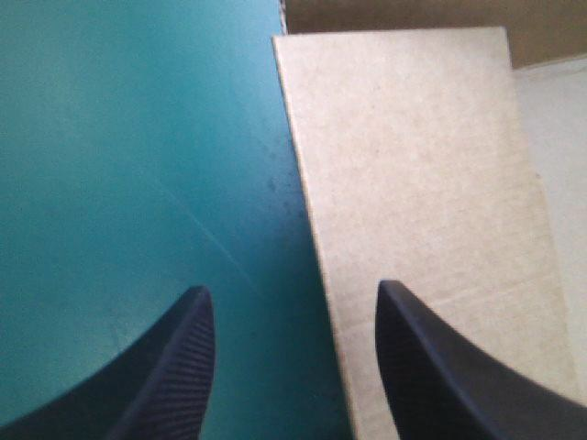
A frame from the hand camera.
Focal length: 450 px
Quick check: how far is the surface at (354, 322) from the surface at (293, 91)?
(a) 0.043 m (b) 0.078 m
b
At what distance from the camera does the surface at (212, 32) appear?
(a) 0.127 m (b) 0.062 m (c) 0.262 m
c
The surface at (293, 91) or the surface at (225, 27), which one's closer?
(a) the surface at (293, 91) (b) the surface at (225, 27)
a
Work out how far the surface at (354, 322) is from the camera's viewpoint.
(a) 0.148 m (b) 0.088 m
a
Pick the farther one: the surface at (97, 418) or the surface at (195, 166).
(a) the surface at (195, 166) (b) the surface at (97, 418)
a
